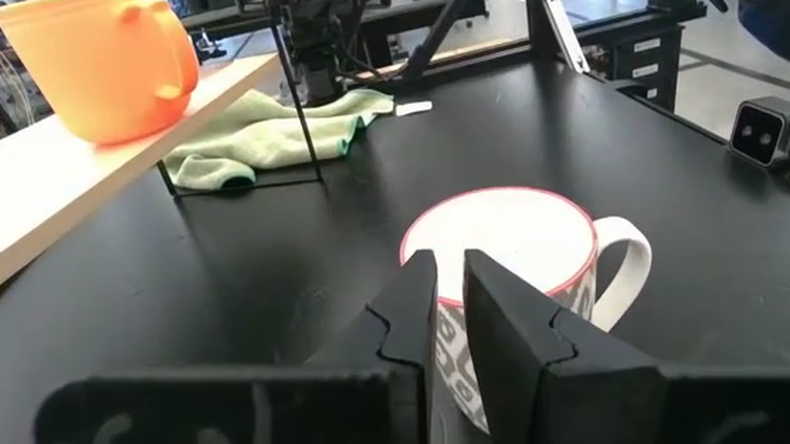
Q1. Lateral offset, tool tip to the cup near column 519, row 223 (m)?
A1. I'd say 0.039m to the right.

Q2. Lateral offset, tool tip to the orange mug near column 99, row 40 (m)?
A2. I'd say 0.192m to the left.

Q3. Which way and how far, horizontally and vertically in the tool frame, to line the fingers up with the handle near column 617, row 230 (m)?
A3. The gripper should go 0.082m to the right and 0.029m down.

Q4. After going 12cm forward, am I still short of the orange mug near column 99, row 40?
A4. Yes

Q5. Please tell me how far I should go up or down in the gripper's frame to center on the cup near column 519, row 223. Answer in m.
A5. In the gripper's frame, the vertical correction needed to align with the cup near column 519, row 223 is 0.026m down.

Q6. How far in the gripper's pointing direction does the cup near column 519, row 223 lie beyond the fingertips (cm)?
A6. Roughly 8.9cm.

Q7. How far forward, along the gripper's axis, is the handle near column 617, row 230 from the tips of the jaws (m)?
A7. 0.089m more.

